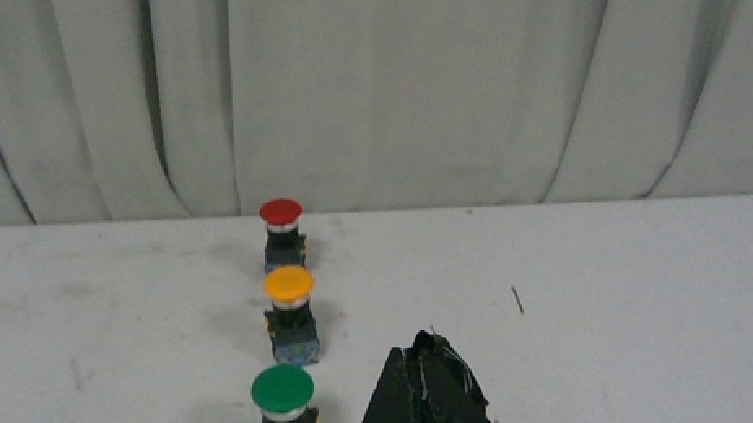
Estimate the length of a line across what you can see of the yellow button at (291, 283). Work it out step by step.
Real size ≈ 3.6 cm
Opposite edges: (265, 283), (313, 283)
Apparent size = 313 - 265 = 48 px
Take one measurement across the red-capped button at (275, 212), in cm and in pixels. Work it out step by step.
Real size ≈ 3.8 cm
Opposite edges: (259, 212), (301, 212)
Apparent size = 301 - 259 = 42 px
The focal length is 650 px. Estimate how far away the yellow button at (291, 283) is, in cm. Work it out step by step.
Distance from the camera = focal length × real size / apparent size = 650 × 3.6 / 48 = 48.8 cm
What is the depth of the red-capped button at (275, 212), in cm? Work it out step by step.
Distance from the camera = focal length × real size / apparent size = 650 × 3.8 / 42 = 58.8 cm
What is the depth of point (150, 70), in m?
0.608
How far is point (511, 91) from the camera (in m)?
0.626
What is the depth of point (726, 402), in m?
0.477
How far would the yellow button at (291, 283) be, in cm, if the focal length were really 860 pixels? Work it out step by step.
Distance from the camera = focal length × real size / apparent size = 860 × 3.6 / 48 = 64.5 cm
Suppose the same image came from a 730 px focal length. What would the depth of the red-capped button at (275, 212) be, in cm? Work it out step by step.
Distance from the camera = focal length × real size / apparent size = 730 × 3.8 / 42 = 66.0 cm
